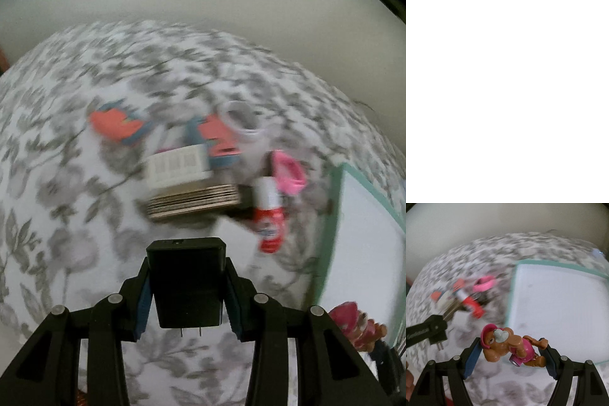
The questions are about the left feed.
(1) What's the as-the-crow-flies distance from the white box seen at x=177, y=167 to the floral tablecloth seen at x=29, y=185? Measure in mm. Digits only.
Solution: 195
